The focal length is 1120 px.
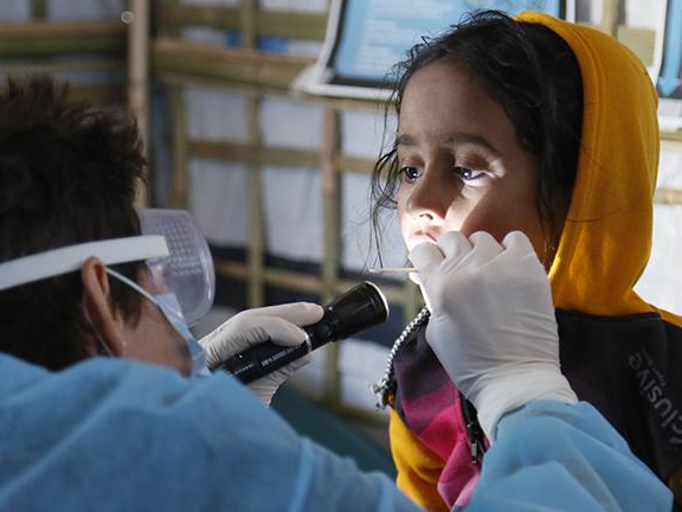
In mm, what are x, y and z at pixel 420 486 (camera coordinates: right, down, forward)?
(104, 301, 1462)

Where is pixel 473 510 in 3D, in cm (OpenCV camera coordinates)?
(10, 20, 88)

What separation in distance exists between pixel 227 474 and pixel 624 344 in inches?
24.8

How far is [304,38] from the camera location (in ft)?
10.2

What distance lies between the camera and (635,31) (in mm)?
2223

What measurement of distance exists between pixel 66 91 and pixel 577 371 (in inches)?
25.7

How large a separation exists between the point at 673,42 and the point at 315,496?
4.92 ft

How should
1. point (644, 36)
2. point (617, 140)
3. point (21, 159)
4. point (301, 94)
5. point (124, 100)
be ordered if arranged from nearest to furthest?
point (21, 159)
point (617, 140)
point (644, 36)
point (301, 94)
point (124, 100)

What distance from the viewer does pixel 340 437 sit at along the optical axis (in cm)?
313

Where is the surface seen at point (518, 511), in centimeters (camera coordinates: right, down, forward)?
(14, 20, 86)

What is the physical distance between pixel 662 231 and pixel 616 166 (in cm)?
112

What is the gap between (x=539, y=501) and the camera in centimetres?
89

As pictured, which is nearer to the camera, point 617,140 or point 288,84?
point 617,140

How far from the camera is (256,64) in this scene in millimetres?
3220

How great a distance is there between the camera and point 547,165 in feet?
4.27

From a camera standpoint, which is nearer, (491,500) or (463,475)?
(491,500)

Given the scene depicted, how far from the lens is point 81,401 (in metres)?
0.78

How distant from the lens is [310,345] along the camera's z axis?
4.28 ft

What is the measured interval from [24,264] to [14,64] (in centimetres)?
282

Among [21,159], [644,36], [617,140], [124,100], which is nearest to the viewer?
[21,159]

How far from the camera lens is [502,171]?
1289mm

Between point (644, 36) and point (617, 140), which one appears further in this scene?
point (644, 36)

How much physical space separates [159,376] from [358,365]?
95.6 inches
